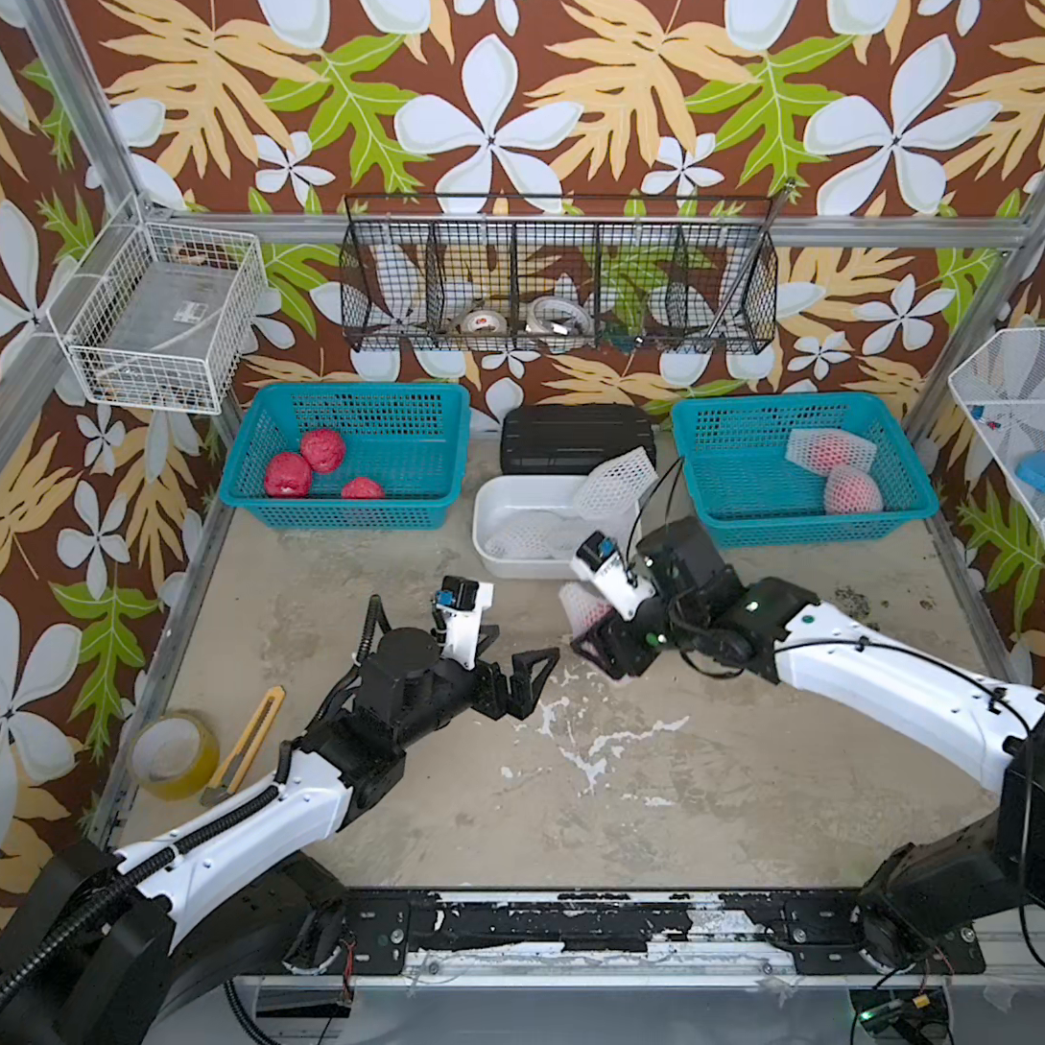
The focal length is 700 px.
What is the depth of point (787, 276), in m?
1.021
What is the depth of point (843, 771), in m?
0.873
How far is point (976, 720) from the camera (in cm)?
46.7
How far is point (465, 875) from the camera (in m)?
0.806
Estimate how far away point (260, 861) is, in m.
0.517
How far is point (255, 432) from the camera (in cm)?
113.9
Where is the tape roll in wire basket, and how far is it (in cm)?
(482, 320), 97.9 cm
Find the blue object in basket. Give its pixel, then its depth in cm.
(1041, 472), 80.7 cm
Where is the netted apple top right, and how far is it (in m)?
(826, 451), 1.133 m
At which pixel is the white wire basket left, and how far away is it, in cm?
(150, 314), 87.1 cm
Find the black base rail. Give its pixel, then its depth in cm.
(483, 925), 76.6 cm
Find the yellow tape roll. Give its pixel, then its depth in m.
(176, 754), 0.879 m
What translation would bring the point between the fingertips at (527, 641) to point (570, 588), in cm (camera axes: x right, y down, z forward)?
5.1, -5.9, 2.1
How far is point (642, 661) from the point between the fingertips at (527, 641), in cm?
14.4
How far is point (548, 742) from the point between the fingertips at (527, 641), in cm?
16.8
